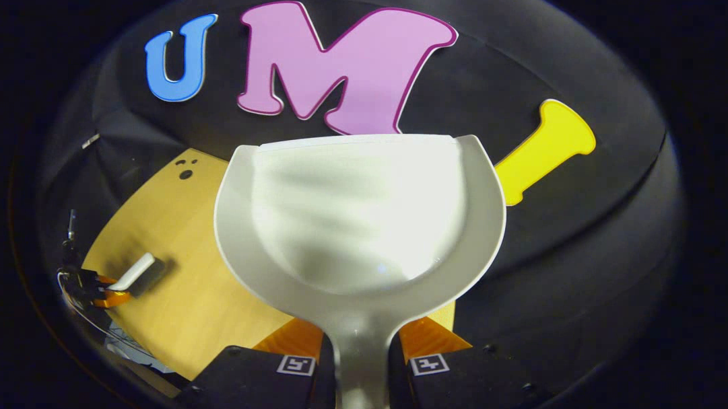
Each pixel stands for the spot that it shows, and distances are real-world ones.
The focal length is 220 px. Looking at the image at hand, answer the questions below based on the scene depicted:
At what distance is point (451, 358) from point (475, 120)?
33.5 centimetres

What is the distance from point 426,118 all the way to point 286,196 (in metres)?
0.256

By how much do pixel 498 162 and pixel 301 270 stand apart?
0.358m

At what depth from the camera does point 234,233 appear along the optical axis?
0.144 metres

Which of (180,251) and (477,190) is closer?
(477,190)

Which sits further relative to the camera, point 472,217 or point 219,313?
point 219,313

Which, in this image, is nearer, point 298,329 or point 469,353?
point 469,353

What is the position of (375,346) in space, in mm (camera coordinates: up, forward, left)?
(-83, 88, -6)

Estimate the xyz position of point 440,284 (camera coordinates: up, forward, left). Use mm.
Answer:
(-62, 131, -53)

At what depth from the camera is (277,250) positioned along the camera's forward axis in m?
0.165

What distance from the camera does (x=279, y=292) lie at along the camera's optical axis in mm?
127

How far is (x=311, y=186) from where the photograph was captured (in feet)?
0.595

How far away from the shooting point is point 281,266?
159 mm

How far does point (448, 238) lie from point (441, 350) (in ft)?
0.341

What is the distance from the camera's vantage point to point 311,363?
6.3 centimetres

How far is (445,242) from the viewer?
161 mm

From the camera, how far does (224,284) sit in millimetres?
371

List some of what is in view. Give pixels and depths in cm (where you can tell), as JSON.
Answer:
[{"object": "dustpan", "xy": [359, 217]}, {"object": "counter", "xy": [197, 298], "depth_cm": 32.2}]
